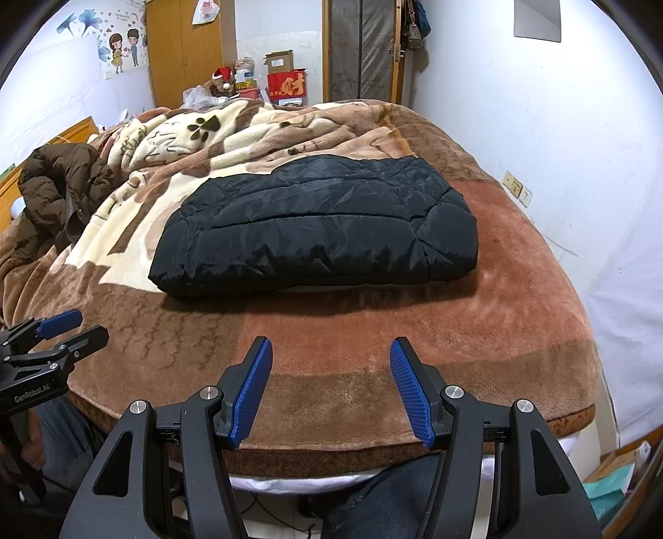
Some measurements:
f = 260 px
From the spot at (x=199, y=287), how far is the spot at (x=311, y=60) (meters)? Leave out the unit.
2.878
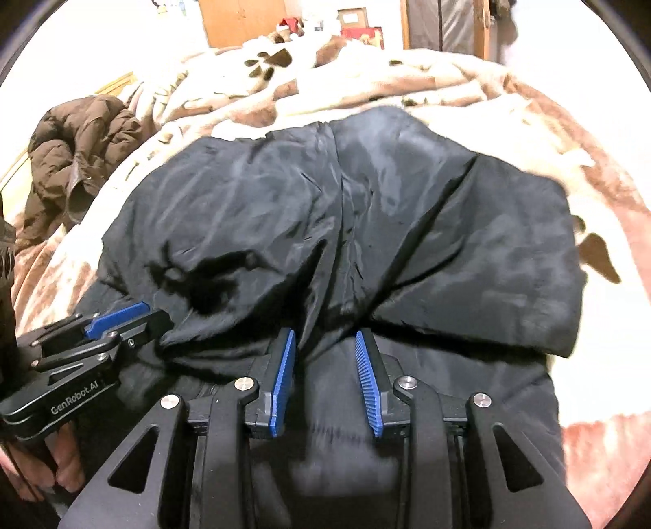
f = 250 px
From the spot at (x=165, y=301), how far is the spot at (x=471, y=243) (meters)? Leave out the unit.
0.202
